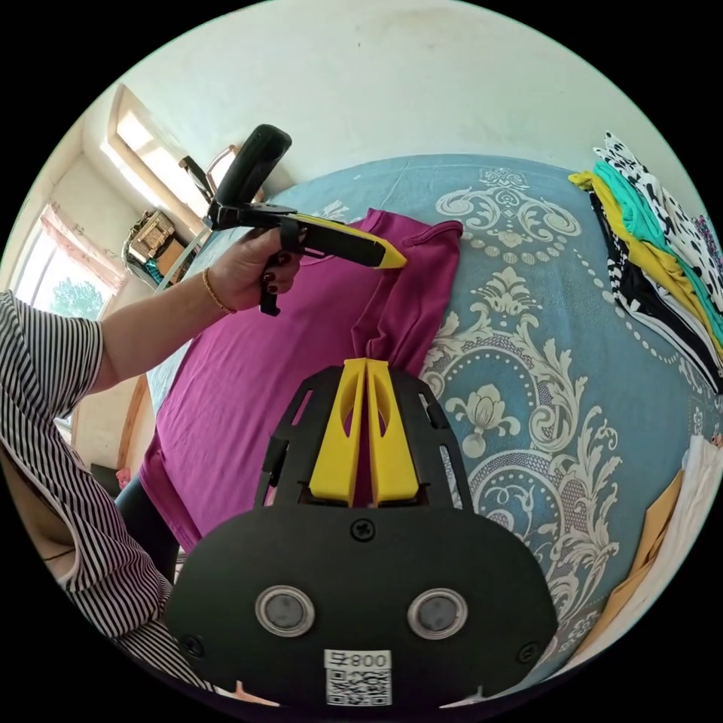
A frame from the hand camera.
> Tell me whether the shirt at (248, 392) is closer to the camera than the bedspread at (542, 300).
no
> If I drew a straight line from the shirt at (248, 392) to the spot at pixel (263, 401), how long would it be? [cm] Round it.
4 centimeters
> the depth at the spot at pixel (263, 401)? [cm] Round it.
23 centimeters
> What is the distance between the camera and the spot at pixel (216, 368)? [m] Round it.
0.31 meters
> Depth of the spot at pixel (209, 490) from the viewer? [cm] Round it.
21 centimeters
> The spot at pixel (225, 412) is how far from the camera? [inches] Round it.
10 inches
